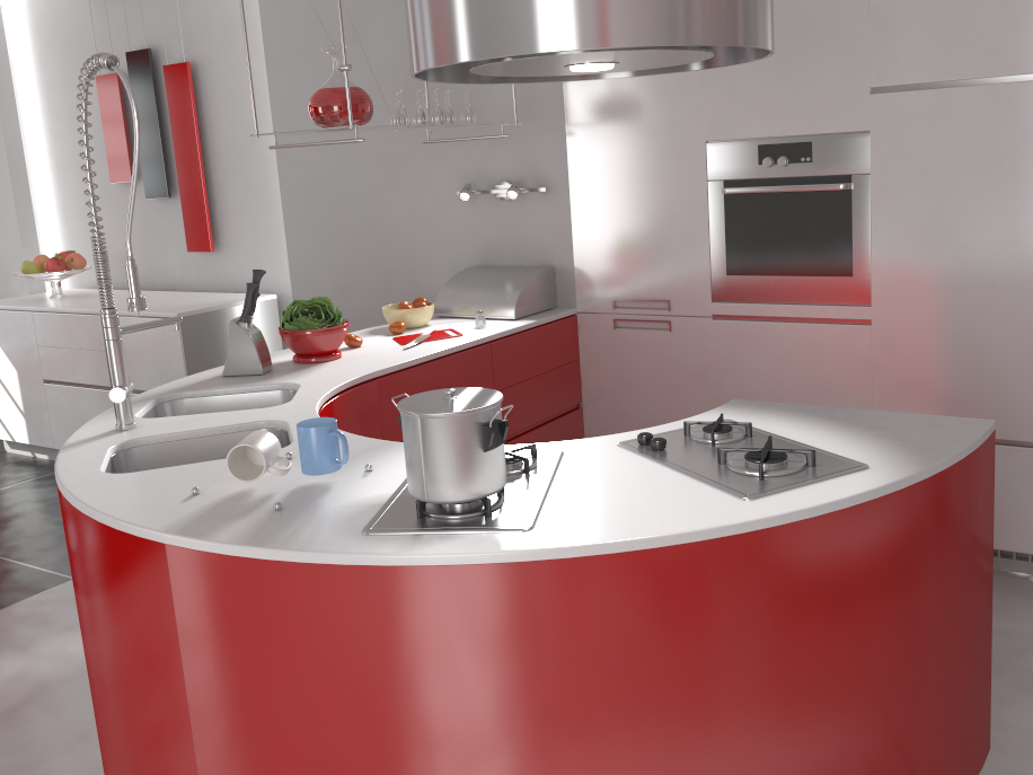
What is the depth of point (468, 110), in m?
3.826
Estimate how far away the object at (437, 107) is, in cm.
370.7
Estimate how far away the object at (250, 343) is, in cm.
316.4
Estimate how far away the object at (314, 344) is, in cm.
333.8
